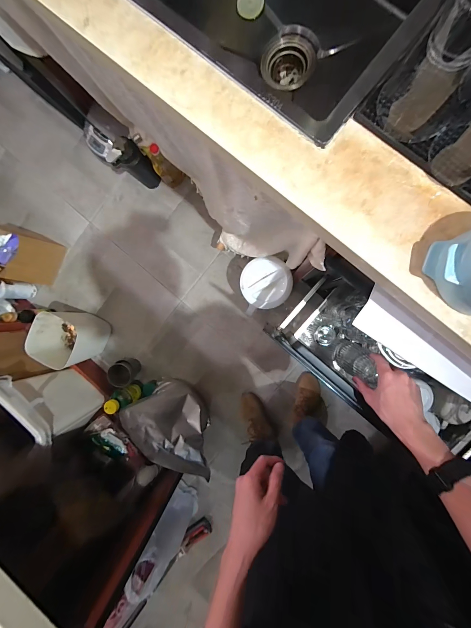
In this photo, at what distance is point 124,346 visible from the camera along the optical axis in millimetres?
1222

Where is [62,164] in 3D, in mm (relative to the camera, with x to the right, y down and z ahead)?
(-777, -669, 1195)

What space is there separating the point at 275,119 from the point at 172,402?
0.885 metres

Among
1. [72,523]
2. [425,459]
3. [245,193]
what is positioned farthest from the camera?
[72,523]

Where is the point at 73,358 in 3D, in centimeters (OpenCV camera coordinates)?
(-65.4, 17.8, 107.5)

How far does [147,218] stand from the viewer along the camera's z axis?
3.980 feet

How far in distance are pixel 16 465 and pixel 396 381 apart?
3.403ft

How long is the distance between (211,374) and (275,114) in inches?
39.78

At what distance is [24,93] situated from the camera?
1.158 metres

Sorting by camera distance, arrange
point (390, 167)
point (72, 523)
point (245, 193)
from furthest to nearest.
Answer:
point (72, 523) → point (245, 193) → point (390, 167)

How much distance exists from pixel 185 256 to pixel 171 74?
2.786 feet

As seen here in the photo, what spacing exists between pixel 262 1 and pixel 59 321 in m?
1.158

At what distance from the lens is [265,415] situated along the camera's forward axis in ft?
3.688

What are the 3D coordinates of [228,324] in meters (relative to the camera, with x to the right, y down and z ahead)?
(-0.028, 0.046, 1.161)

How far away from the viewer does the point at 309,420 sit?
0.898m

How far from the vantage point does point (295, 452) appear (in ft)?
3.580

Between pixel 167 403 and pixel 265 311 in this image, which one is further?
pixel 265 311

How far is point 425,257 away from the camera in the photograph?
31.3 centimetres

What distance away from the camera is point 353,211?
1.047 ft

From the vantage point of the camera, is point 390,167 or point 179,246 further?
point 179,246

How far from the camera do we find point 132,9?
335mm

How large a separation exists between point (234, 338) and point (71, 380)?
0.650 metres
